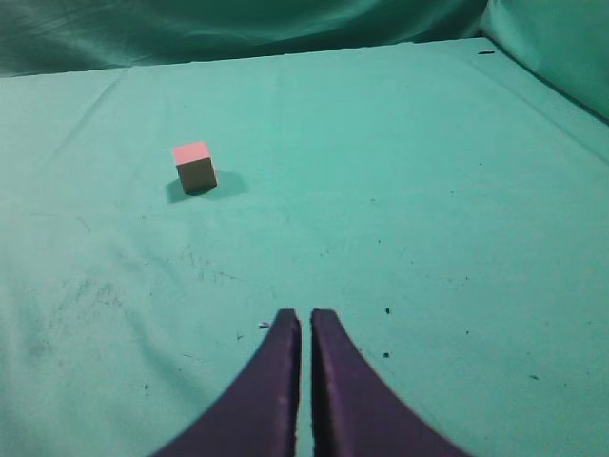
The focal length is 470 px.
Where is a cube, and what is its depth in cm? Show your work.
Pixel: (191, 157)
Endpoints: (188, 145), (202, 190)
Apparent span = sqrt((202 - 188)^2 + (190 - 145)^2) = 47 px
Physical span: about 4.3 cm
Depth = focal length * physical span / apparent span = 470 * 4.3 / 47 = 43.0 cm
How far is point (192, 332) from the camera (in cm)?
29.3
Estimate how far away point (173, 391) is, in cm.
26.2
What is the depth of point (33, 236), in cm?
39.1
